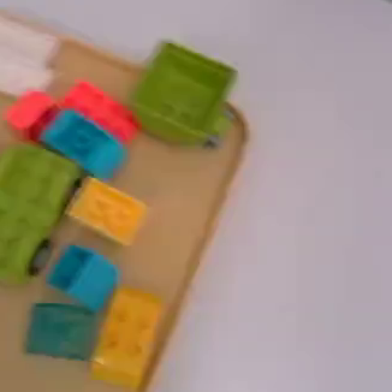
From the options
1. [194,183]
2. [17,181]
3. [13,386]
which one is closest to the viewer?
[13,386]

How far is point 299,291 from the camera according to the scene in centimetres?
34.7

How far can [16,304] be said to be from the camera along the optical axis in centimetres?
31.9

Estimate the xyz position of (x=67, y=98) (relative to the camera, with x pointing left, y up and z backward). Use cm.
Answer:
(10.1, 7.7, -36.3)

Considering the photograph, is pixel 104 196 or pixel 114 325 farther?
pixel 104 196

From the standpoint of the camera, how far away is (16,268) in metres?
0.30

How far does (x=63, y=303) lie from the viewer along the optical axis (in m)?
0.32

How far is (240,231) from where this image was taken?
0.36m

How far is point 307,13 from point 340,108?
0.342 ft

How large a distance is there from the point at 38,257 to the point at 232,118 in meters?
0.19

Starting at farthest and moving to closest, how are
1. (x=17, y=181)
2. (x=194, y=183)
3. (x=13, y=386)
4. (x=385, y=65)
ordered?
(x=385, y=65)
(x=194, y=183)
(x=17, y=181)
(x=13, y=386)

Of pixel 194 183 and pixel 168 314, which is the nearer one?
pixel 168 314

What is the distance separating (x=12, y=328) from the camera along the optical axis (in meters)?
0.31

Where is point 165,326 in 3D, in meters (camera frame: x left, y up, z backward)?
(0.022, -0.090, -0.324)

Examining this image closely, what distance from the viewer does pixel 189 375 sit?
1.040 feet

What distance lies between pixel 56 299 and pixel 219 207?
0.14 m

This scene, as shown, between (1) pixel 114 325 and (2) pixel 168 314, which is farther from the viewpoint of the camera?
(2) pixel 168 314

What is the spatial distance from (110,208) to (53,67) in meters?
0.14

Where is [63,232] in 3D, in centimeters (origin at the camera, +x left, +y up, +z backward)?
(9.8, -2.7, -34.0)

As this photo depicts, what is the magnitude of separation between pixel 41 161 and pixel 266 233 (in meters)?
0.17

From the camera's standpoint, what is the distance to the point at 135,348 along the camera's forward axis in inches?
11.73

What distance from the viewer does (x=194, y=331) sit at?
0.33m

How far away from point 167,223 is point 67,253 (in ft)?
0.25
